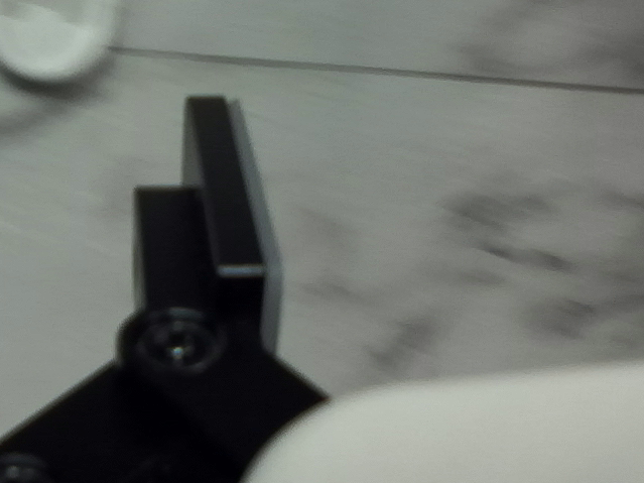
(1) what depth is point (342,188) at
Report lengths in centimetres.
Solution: Close to 30.1 cm.
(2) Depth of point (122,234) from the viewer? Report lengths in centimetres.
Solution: Approximately 26.0 cm.
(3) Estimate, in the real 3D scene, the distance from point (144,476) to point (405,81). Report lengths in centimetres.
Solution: The distance is about 22.4 cm.
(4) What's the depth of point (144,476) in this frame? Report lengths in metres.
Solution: Around 0.098 m.
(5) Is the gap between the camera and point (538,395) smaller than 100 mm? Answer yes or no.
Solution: yes
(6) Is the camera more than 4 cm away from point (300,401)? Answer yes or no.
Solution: yes
